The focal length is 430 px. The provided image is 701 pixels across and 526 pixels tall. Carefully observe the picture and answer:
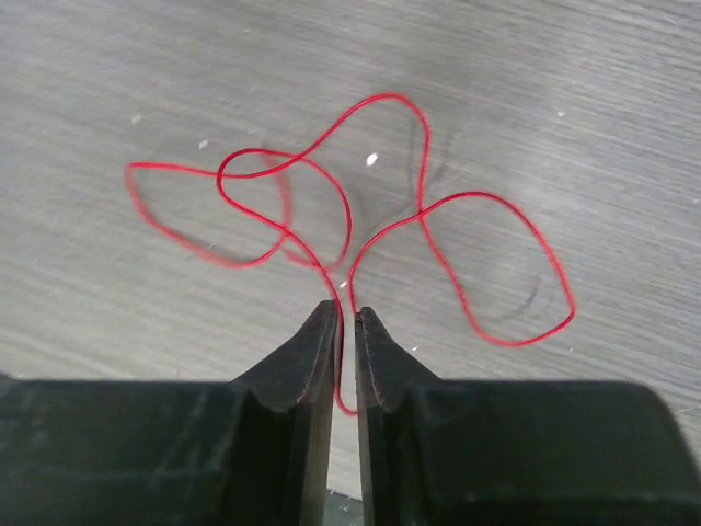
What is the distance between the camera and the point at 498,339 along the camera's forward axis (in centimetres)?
21.2

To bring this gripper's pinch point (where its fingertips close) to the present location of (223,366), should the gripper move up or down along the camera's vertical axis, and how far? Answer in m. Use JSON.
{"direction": "down", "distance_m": 0.040}

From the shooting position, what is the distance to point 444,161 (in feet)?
0.624

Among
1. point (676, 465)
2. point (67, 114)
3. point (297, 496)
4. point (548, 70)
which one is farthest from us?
point (67, 114)

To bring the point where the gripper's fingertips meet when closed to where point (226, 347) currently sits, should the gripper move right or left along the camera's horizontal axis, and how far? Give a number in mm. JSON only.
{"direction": "left", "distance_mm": 66}

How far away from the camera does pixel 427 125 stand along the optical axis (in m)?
0.187

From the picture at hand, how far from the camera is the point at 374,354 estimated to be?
98 mm

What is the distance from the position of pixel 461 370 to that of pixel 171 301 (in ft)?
0.517

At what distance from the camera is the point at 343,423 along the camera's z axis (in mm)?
238

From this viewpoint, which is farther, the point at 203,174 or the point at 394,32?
the point at 203,174

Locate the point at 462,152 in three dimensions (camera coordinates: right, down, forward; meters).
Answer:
(0.049, -0.048, 0.188)

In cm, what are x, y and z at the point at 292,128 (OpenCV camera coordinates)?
(-2.7, -6.1, 19.4)

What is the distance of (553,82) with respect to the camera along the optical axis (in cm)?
17.5

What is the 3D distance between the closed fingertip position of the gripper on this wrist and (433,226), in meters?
0.073

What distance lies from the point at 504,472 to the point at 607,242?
0.193 m

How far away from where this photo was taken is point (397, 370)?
8.8cm

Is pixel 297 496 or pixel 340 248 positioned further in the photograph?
pixel 340 248

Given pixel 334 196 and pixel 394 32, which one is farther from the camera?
pixel 334 196

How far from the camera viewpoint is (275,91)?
19.0cm

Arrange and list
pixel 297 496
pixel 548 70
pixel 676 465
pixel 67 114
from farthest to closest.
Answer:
pixel 67 114 → pixel 548 70 → pixel 297 496 → pixel 676 465

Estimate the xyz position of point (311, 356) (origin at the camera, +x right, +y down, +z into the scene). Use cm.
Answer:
(-0.9, 2.1, 9.7)

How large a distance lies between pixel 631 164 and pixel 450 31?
0.095 metres

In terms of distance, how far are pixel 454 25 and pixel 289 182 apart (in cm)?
9.7

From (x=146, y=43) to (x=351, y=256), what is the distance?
134mm

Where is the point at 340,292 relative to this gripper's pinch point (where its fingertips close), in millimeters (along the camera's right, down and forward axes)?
(-3, -3, 66)

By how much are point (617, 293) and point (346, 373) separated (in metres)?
0.137

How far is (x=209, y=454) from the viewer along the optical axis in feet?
0.117
